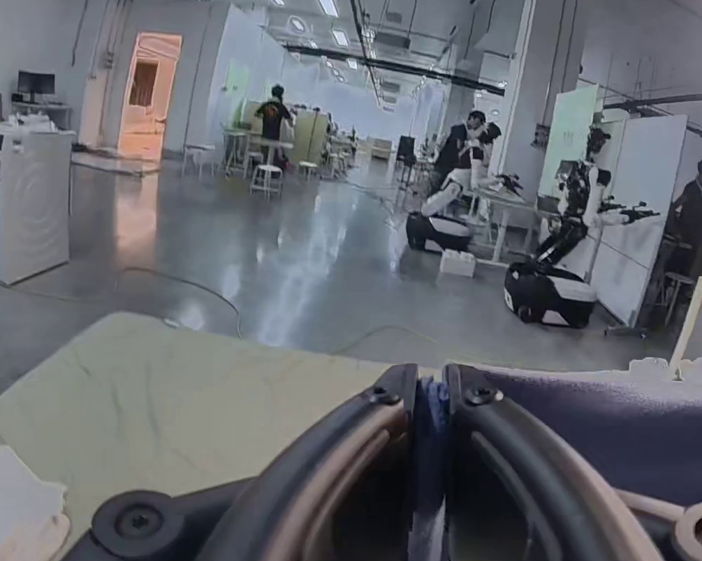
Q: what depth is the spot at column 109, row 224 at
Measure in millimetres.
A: 3222
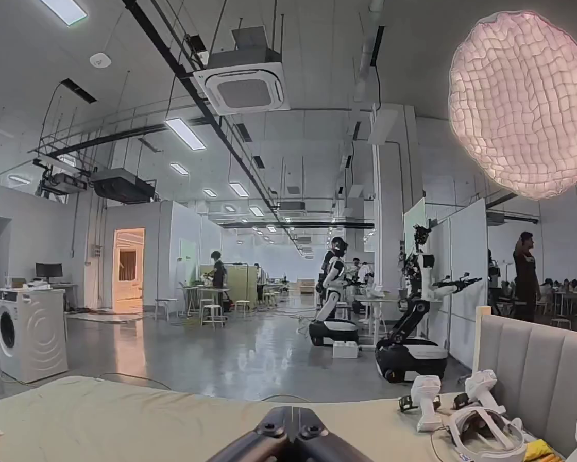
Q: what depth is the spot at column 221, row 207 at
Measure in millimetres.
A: 8264
